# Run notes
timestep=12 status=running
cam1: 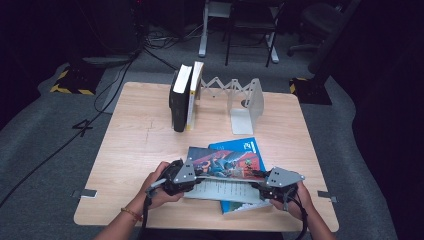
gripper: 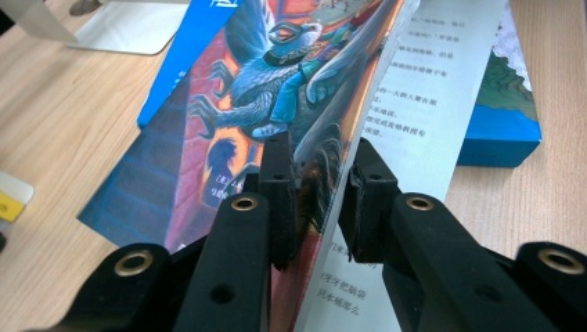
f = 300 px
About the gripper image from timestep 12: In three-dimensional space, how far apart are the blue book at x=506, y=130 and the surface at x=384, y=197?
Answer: 11.7 cm
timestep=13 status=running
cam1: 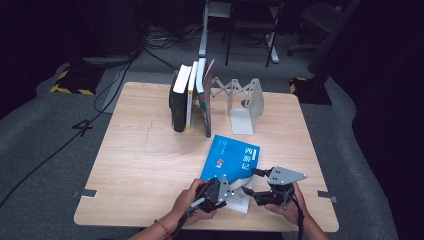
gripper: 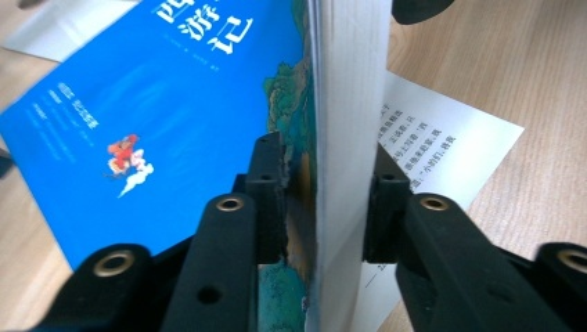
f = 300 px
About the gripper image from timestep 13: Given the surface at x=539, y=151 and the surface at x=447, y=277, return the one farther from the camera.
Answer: The surface at x=539, y=151
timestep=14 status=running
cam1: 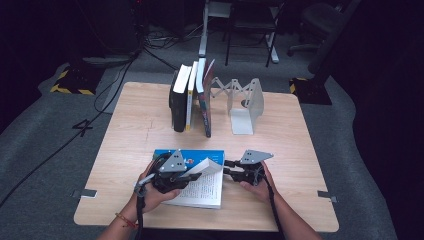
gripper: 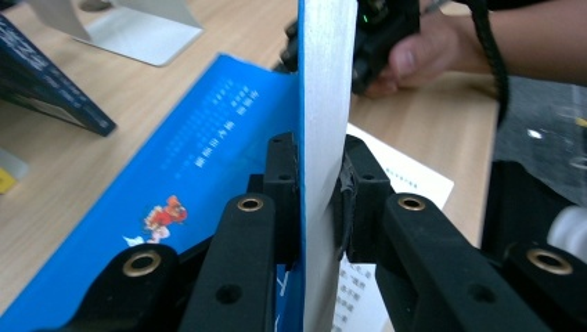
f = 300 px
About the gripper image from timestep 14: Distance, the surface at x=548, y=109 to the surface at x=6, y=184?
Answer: 163.9 cm
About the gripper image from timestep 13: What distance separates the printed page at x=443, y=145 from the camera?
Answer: 14.9 cm
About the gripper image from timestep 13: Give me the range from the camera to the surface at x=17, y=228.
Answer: 18.3 cm
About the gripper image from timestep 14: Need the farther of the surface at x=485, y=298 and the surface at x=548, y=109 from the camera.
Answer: The surface at x=548, y=109
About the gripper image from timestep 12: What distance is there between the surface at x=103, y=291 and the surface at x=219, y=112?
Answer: 12.0 cm
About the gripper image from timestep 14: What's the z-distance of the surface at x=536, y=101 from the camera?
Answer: 125.6 cm
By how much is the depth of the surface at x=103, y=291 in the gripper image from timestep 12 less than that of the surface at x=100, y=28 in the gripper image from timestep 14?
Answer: 32.0 cm
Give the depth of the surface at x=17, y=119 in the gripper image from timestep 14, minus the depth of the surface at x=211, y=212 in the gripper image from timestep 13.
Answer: 21.2 cm
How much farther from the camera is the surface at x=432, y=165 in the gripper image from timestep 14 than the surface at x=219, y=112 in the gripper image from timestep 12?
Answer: 10.6 cm
